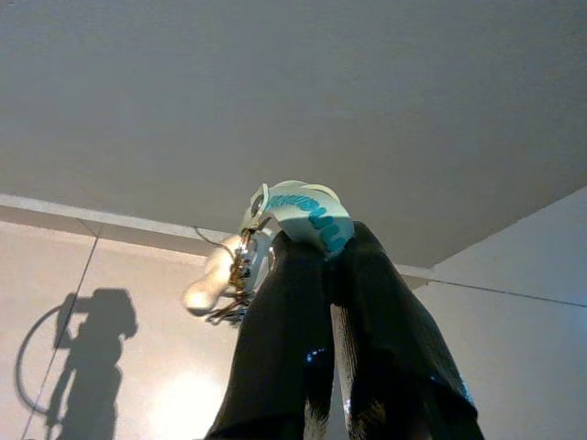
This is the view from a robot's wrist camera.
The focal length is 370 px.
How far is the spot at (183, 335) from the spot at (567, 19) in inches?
About 25.2 in
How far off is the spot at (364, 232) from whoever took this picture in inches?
About 3.2 in
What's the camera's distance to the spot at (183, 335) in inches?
About 25.4 in
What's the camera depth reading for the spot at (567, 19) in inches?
About 8.4 in
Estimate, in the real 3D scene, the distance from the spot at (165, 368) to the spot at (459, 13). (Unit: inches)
About 24.9 in
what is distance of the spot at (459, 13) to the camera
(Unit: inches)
About 8.6 in
